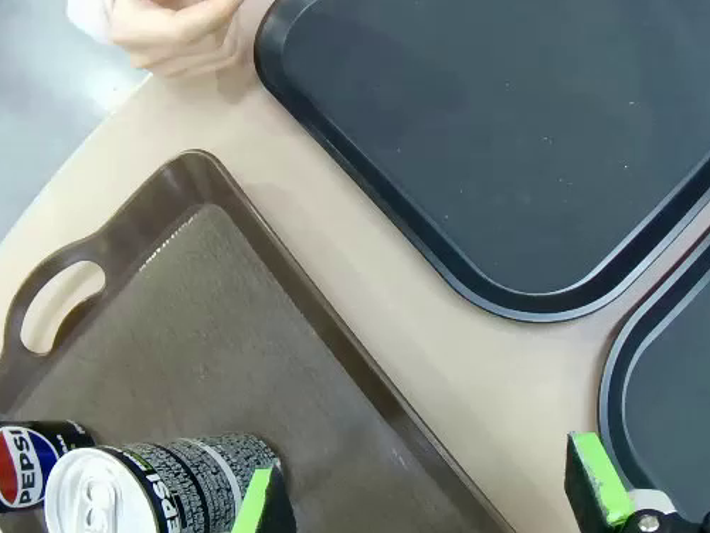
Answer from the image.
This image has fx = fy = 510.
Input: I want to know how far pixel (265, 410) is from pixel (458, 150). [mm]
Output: 165
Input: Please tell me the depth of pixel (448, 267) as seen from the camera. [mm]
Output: 244
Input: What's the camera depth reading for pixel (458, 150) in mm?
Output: 255
